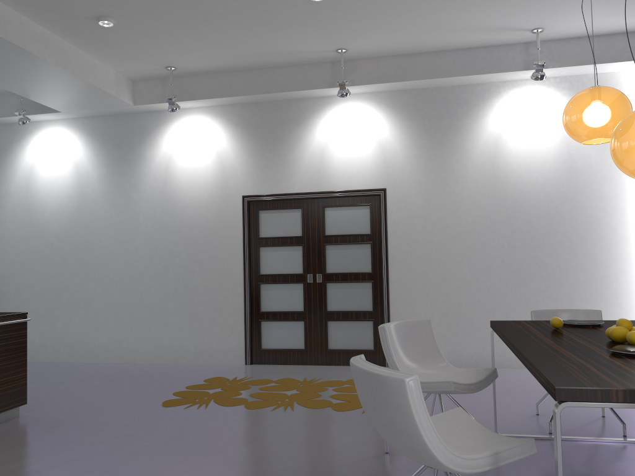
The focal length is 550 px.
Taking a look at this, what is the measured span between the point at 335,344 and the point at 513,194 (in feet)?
8.68

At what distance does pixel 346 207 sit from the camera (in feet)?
21.4

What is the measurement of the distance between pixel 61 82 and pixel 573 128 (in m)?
5.12

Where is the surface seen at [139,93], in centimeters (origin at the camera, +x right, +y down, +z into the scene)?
(-219, -178, 677)

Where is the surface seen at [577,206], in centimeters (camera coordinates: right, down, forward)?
(282, -34, 596)

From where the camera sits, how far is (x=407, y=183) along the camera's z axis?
6.35 meters

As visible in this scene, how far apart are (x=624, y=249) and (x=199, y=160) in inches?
196

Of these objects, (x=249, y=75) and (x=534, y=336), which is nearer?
(x=534, y=336)

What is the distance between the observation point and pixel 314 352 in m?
6.51

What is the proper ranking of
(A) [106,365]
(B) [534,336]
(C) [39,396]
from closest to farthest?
(B) [534,336] < (C) [39,396] < (A) [106,365]

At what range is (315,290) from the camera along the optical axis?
6.54m

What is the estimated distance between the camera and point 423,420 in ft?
6.35

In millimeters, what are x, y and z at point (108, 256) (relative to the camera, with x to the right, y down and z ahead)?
(-2691, 236, 7093)

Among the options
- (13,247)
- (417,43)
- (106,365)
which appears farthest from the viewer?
(13,247)

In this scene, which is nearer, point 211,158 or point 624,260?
point 624,260

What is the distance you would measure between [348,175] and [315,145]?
0.54m

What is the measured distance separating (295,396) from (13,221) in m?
4.88

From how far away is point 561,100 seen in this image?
6.04 m

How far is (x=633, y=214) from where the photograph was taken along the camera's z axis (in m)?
5.85

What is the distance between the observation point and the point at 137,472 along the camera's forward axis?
3233 millimetres

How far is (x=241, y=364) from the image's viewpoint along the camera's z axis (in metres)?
6.67

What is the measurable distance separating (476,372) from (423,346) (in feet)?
1.30

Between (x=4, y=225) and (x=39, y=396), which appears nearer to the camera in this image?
(x=39, y=396)
